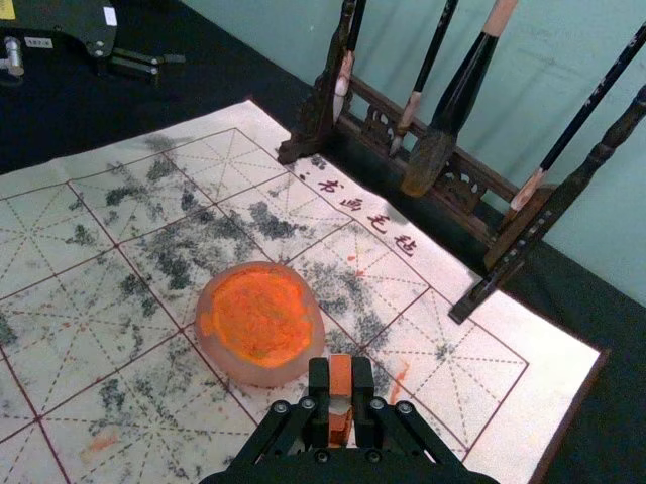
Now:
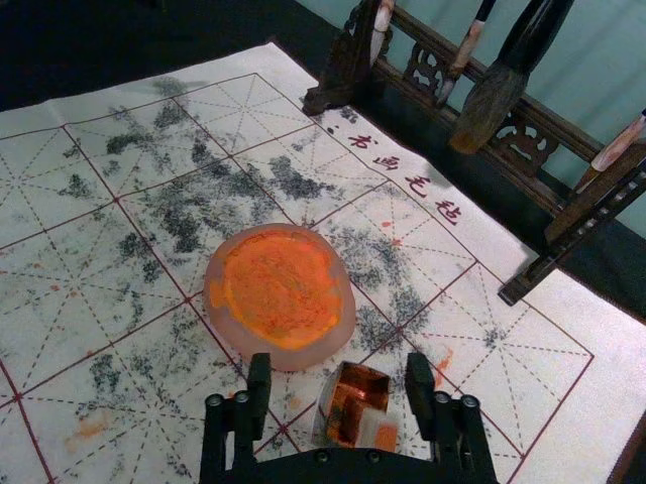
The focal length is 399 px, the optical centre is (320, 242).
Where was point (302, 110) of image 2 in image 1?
[277, 160]
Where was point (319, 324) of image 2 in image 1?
[293, 346]
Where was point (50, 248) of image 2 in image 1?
[61, 290]
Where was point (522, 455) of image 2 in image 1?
[467, 448]
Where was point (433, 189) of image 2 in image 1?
[392, 225]
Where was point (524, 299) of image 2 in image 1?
[470, 318]
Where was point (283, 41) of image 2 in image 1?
[259, 99]
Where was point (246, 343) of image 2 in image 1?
[232, 364]
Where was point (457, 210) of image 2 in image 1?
[413, 243]
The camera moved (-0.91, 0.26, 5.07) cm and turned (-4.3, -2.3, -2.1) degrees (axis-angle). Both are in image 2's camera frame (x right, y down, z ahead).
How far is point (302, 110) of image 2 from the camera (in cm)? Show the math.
Same point in image 1: (277, 160)
Lens distortion: small
Corrected for the turn = (277, 160) rotated by (4.3, 2.3, 2.1) degrees = (296, 127)
Disparity in y = 127 - 110 = 17 px
Pixels from centre = 127 - 242 = -115 px
Depth = (focal length · move down - pixels from centre · move ahead) / disparity = (399 · 0.26 - (-115) · 5.07) / 17 = (103.74 - (-583.05)) / 17 = 686.79 / 17 = 40.4 cm
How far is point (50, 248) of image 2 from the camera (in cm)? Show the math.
Same point in image 1: (61, 290)
Lens distortion: small
Corrected for the turn = (61, 290) rotated by (4.3, 2.3, 2.1) degrees = (83, 250)
Disparity in x = 83 - 50 = 33 px
Pixels from centre = 83 - 320 = -237 px
Depth = (focal length · move right - pixels from centre · move ahead) / disparity = (399 · (-0.91) - (-237) · 5.07) / 33 = (-363.09 - (-1201.59)) / 33 = 838.5 / 33 = 25.4 cm
